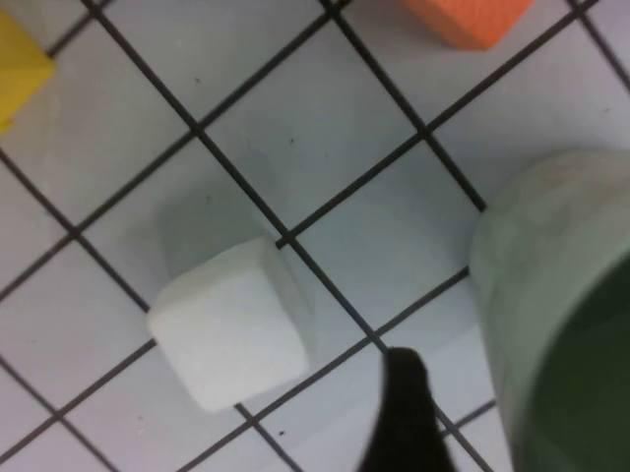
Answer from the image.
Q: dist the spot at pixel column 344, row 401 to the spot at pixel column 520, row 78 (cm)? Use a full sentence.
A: distance from the spot at pixel column 344, row 401 to the spot at pixel column 520, row 78 is roughly 11.2 cm
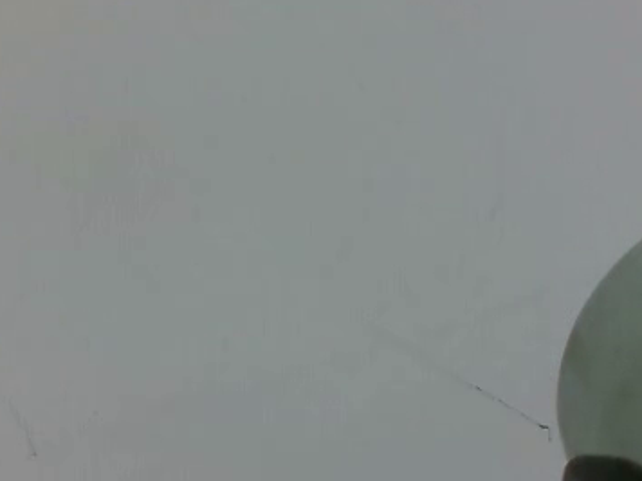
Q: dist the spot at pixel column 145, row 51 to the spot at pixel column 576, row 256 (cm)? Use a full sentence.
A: distance from the spot at pixel column 145, row 51 to the spot at pixel column 576, row 256 is roughly 13.7 cm
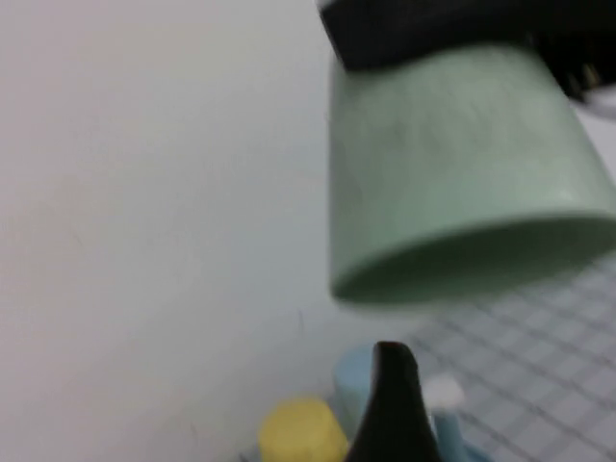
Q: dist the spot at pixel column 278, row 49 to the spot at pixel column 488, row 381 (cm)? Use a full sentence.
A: distance from the spot at pixel column 278, row 49 to the spot at pixel column 488, row 381 is roughly 40.0 cm
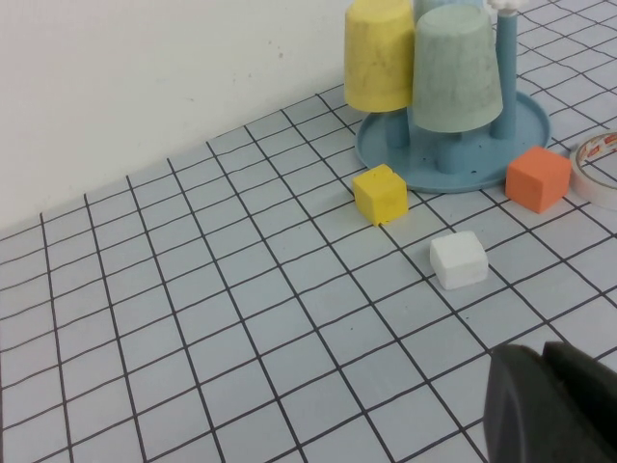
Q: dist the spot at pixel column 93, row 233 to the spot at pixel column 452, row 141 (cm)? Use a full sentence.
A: distance from the spot at pixel column 93, row 233 to the spot at pixel column 452, row 141 is roughly 36.7 cm
